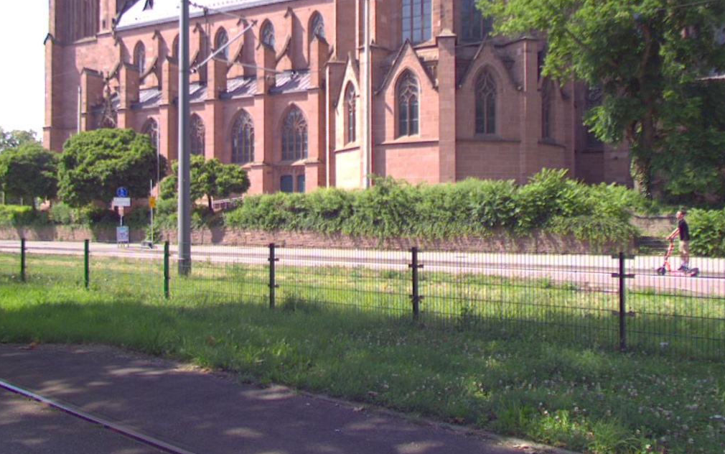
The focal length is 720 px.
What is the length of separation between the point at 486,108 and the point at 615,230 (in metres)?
14.0

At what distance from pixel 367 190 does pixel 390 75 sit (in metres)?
8.34

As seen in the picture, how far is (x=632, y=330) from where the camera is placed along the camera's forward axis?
954 cm

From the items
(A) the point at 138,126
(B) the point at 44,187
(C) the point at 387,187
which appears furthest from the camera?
(A) the point at 138,126

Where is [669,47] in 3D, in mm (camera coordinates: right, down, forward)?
(12738, -7323, 31055)

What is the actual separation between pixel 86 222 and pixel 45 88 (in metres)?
30.7

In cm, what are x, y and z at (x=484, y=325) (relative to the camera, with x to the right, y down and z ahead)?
(164, 130, 1004)

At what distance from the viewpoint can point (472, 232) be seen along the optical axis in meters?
33.1

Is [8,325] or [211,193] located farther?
[211,193]

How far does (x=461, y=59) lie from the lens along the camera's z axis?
42.1 m

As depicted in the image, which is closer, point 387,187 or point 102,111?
point 387,187

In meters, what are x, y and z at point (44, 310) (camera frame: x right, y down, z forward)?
(-4.75, 1.21, 10.35)

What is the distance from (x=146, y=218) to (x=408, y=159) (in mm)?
18585

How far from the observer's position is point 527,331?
8.79 metres

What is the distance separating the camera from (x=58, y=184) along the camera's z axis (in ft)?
185

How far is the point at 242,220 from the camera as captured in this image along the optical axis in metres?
41.8

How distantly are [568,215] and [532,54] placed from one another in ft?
47.4

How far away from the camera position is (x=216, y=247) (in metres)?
43.2

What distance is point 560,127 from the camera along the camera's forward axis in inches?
1775

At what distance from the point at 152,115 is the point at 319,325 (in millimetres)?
58582

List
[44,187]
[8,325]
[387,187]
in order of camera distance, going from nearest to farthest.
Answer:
[8,325] → [387,187] → [44,187]

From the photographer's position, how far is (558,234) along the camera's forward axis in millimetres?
30891
